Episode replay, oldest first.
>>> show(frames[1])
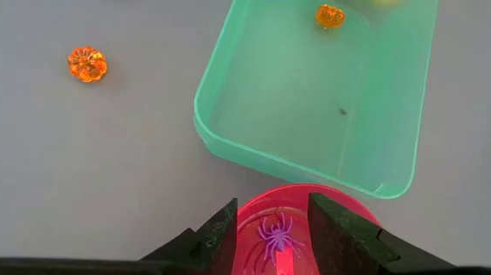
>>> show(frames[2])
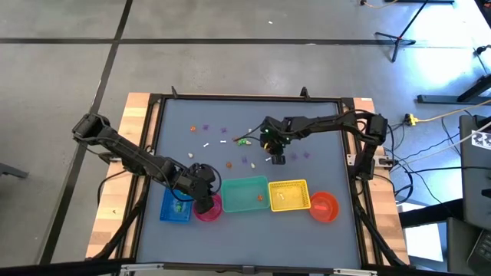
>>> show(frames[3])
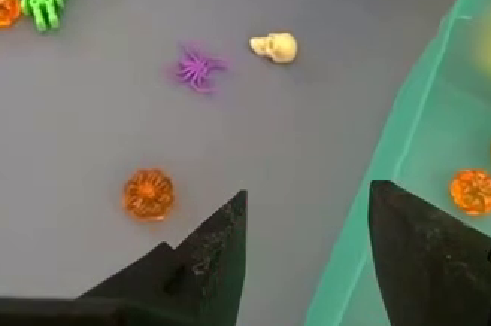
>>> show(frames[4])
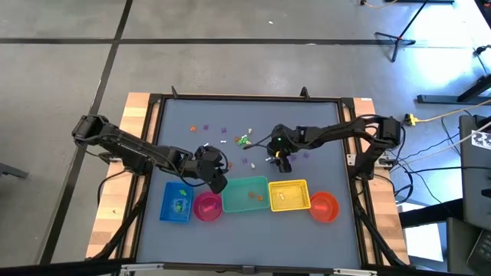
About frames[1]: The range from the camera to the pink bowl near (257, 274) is 19cm.
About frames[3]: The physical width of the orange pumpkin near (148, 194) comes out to 2cm.
